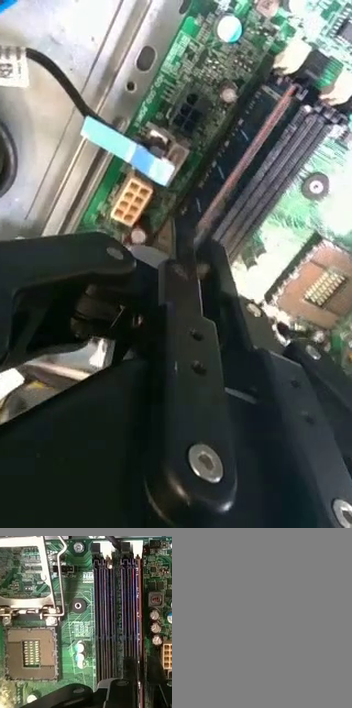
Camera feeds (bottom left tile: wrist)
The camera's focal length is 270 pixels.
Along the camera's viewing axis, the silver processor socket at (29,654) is 8.0 inches out.
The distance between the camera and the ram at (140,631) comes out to 7.4 inches.
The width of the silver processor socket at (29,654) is 1.6 inches.
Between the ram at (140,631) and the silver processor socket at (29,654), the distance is 3.5 inches.
